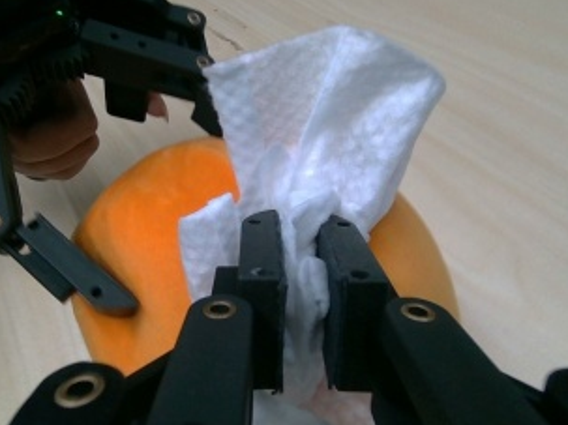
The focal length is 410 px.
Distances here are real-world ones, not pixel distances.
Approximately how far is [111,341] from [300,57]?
3.80 inches

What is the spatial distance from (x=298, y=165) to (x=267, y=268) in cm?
4.3

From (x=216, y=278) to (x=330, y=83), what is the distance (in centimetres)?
6.2

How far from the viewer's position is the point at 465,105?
10.87 inches

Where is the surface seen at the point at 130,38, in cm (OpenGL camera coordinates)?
(-5.6, 6.4, -14.6)

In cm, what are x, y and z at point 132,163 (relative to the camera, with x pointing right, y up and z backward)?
(-10.4, 3.3, -27.3)

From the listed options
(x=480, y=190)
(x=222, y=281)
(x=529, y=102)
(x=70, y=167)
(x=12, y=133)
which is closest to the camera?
(x=222, y=281)

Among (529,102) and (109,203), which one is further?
(529,102)

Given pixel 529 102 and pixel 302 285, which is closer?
pixel 302 285

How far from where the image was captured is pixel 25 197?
0.858 ft

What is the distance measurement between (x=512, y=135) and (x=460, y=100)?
1.71 inches

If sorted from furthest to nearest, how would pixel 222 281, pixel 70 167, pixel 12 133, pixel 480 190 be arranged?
pixel 480 190 → pixel 70 167 → pixel 12 133 → pixel 222 281

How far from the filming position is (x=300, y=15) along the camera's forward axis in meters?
0.376

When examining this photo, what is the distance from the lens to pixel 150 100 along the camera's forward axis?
0.166 meters

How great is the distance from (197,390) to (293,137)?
0.079 m

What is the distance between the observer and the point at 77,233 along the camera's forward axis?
13.5 centimetres

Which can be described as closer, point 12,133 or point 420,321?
point 420,321

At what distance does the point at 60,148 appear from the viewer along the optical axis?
6.57 inches

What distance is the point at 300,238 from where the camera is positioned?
0.314 feet

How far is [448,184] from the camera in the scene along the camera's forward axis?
0.773ft

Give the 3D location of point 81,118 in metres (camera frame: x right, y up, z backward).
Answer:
(-0.087, 0.040, -0.169)

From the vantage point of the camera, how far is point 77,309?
0.123m

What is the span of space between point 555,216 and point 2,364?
0.286 meters
